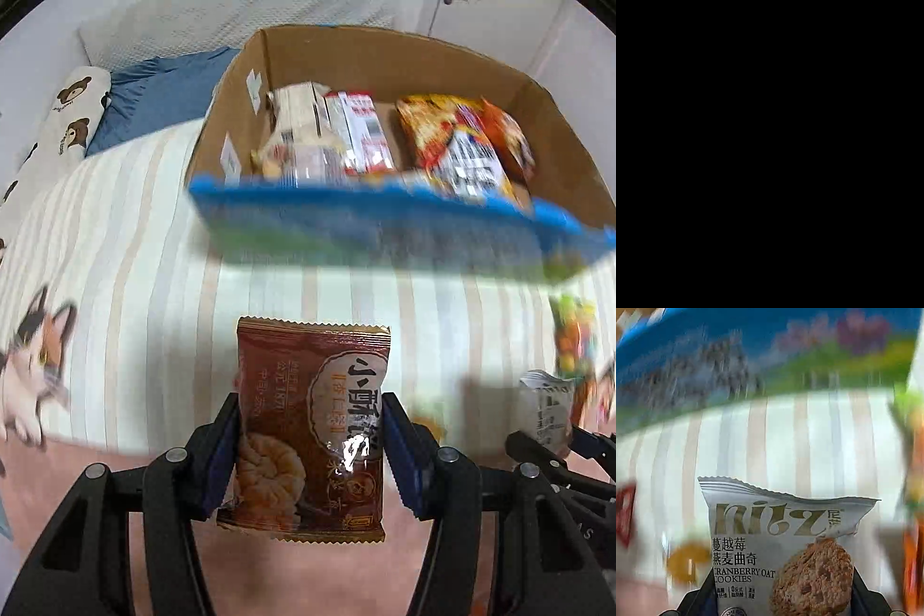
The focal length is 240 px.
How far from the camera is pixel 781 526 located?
97mm

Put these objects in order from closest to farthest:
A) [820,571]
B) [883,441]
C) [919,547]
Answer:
[820,571]
[919,547]
[883,441]

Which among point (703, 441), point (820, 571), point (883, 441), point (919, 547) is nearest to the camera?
point (820, 571)

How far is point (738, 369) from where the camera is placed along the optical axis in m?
0.153

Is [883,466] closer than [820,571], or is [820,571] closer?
[820,571]

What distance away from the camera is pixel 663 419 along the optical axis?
0.214m

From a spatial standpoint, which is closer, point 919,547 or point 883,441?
point 919,547

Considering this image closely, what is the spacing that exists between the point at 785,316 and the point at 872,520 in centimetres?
12.8

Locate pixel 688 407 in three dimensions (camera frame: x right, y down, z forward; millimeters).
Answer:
(-70, -50, 196)

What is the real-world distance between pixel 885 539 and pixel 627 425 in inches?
10.11

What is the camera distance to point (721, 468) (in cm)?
18.0

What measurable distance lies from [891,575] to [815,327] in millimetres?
151

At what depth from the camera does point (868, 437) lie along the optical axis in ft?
0.495

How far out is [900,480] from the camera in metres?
0.134

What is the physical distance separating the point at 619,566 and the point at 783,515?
19.6 cm

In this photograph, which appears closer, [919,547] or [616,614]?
[919,547]

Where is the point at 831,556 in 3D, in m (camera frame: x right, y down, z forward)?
(0.026, 0.039, 0.090)

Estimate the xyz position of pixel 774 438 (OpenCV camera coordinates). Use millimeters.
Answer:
(4, -17, 174)

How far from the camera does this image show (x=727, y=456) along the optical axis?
18.2cm

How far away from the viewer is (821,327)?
0.373 feet

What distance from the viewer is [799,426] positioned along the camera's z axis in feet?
0.560

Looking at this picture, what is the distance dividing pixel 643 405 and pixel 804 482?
154 millimetres

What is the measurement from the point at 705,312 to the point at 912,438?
0.480 ft
